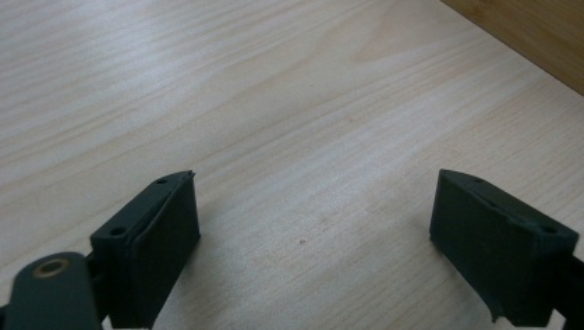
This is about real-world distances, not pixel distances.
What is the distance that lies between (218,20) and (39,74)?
0.282 ft

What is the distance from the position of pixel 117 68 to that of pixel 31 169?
0.056 m

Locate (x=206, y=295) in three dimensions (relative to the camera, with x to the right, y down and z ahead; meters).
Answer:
(-0.026, 0.041, 0.093)

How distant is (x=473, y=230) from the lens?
2.86 inches

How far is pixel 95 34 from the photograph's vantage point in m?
0.150

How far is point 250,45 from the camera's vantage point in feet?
0.486

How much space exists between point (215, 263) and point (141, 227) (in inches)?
1.59

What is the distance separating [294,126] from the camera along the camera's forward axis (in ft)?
0.410

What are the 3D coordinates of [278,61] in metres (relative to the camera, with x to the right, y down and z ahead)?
(-0.007, -0.049, 0.143)

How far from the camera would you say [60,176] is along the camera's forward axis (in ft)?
0.367

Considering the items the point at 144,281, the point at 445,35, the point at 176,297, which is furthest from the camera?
the point at 445,35

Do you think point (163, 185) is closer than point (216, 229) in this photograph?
Yes

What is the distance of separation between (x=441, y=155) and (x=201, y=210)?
0.309 feet

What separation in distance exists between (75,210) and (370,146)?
11.1 centimetres

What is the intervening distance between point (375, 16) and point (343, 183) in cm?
10.2

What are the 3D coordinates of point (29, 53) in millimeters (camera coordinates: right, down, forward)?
(-124, -53, 142)

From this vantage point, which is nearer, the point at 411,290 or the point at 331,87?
the point at 411,290

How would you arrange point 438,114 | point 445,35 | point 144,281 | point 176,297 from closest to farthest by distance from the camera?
point 144,281, point 176,297, point 438,114, point 445,35

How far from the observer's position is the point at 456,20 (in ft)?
0.525

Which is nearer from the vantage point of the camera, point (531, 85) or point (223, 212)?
point (223, 212)

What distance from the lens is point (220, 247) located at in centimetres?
10.1

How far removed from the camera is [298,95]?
0.133 m

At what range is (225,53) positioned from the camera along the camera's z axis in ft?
0.476
